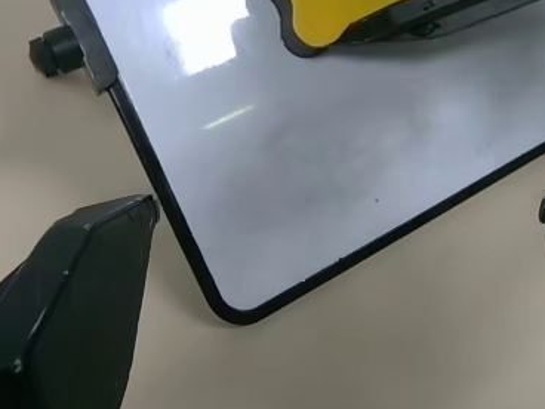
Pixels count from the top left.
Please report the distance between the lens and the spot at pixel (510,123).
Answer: 23.1cm
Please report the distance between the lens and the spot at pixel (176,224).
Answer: 19.1cm
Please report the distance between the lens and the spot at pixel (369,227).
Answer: 21.4cm
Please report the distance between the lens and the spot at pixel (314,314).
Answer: 21.2cm
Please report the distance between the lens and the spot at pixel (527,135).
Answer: 23.4cm
